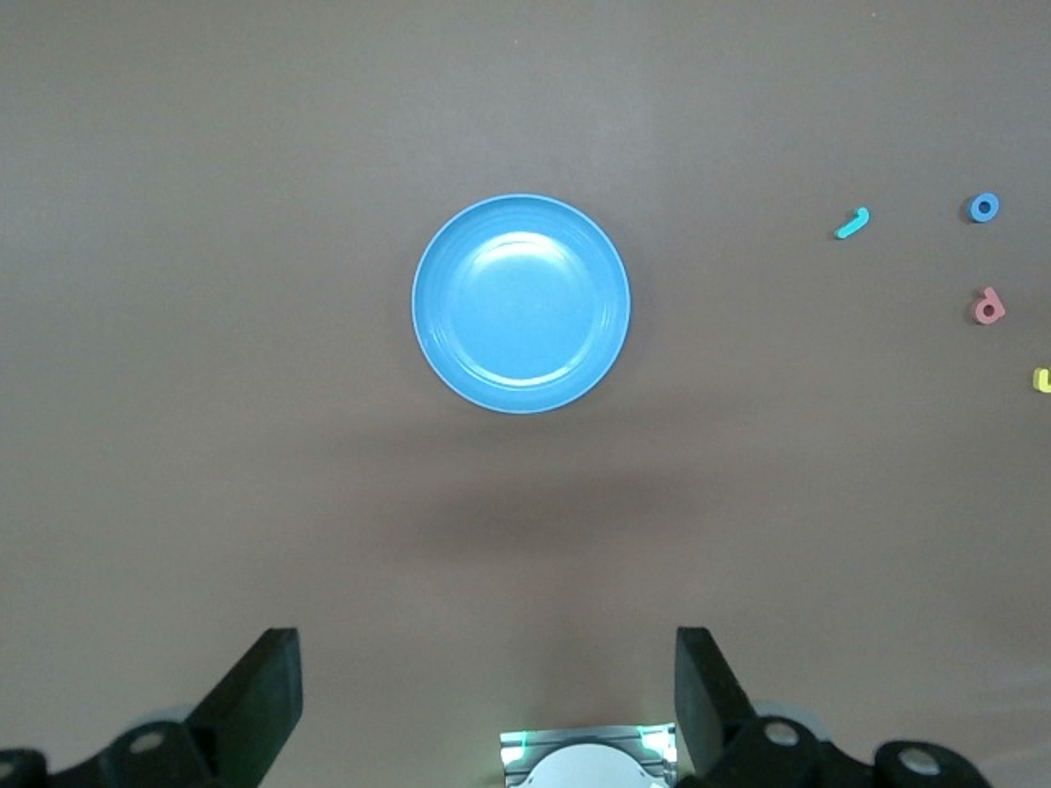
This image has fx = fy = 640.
The camera is separated from the blue plate by 59.1 cm.
Width-wise, the blue plate comes in at 19.7 cm.
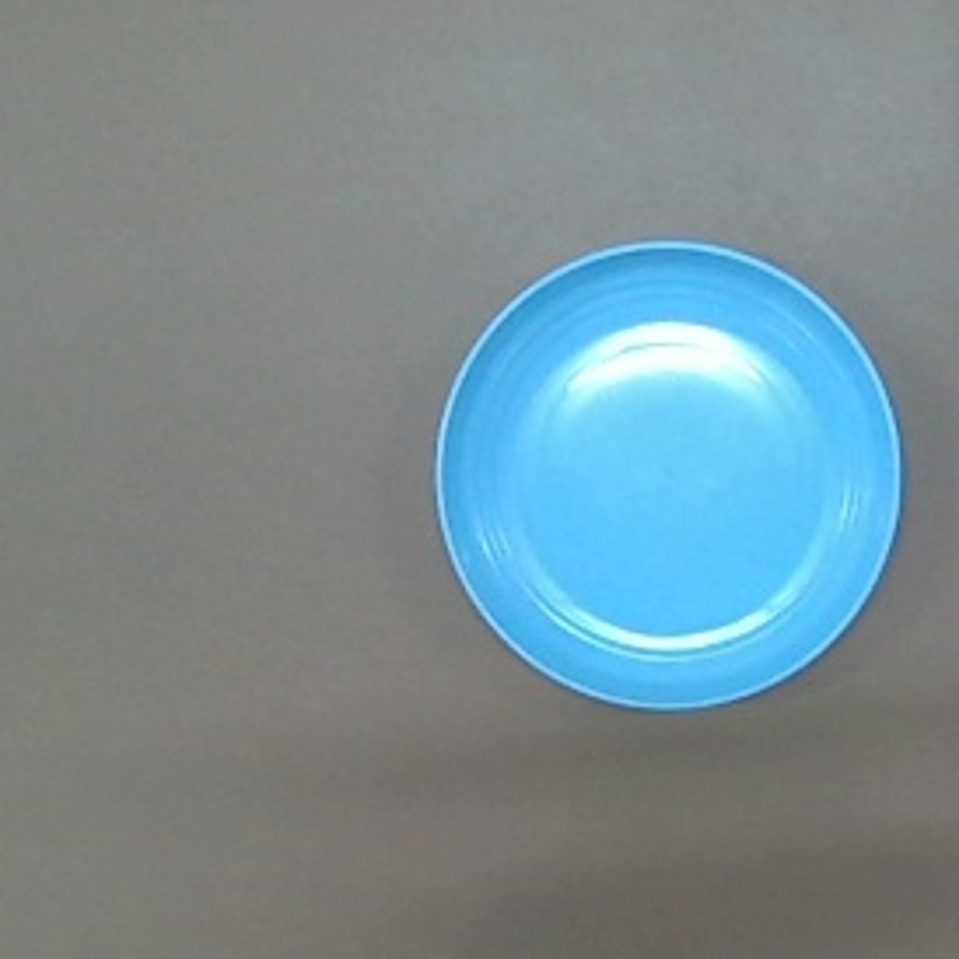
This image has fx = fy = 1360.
The camera is separated from the blue plate by 59.1 cm.
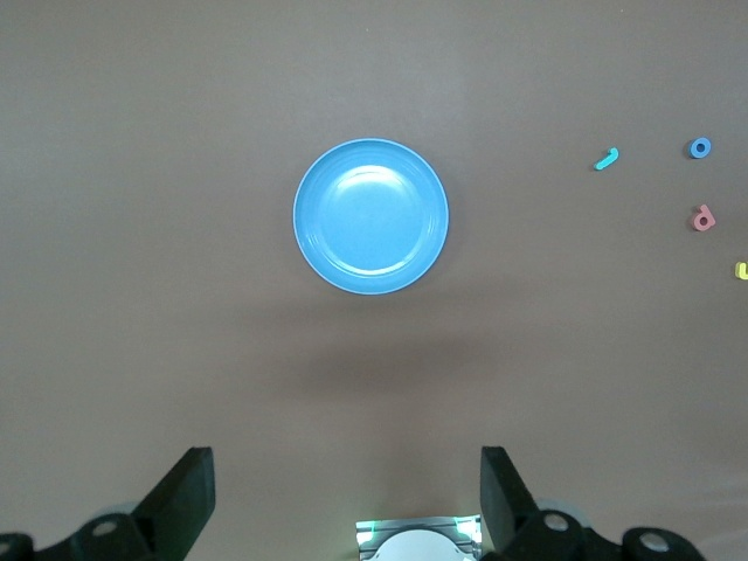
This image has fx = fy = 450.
The camera is separated from the blue plate by 59.1 cm.
